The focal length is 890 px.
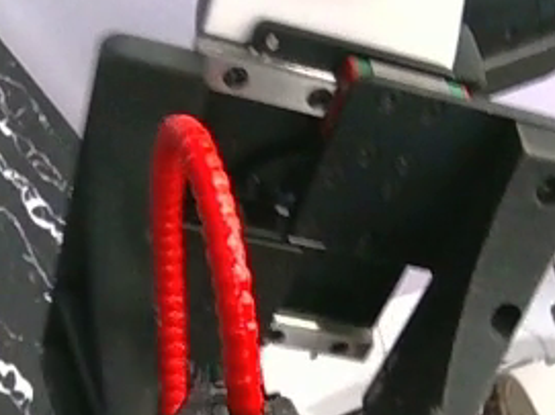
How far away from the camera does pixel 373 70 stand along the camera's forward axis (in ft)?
0.656

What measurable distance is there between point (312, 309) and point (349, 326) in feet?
0.043

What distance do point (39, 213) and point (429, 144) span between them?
53.2 centimetres

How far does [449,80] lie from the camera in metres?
0.212

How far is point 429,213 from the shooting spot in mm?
219

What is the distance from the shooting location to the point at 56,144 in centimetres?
75.5

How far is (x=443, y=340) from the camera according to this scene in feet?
0.686

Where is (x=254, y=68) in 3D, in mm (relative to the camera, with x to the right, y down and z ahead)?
(-5, -29, 195)

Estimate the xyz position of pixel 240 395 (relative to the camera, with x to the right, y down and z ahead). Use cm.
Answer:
(-0.5, 2.7, 12.4)

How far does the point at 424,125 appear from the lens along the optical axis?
204mm

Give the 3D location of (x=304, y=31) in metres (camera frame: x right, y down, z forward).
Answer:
(0.006, -0.039, 0.204)

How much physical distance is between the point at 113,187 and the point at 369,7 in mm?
70

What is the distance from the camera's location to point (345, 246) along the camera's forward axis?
224 millimetres

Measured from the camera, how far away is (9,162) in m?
0.687

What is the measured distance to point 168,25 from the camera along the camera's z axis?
0.767 m

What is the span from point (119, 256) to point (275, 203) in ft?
0.160
